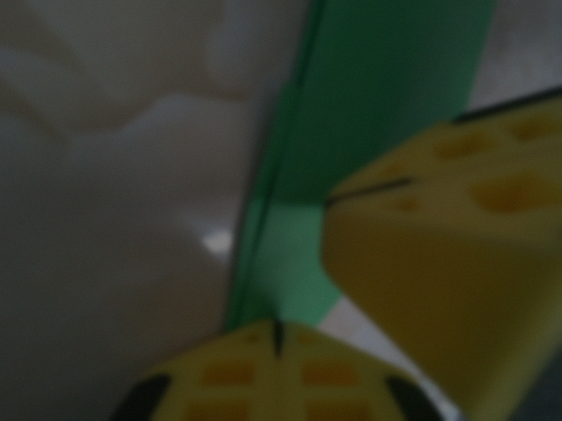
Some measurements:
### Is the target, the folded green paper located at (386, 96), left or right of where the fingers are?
Right

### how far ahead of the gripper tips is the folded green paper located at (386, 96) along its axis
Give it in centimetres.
3.5 cm

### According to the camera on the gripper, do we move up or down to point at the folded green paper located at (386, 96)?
Up

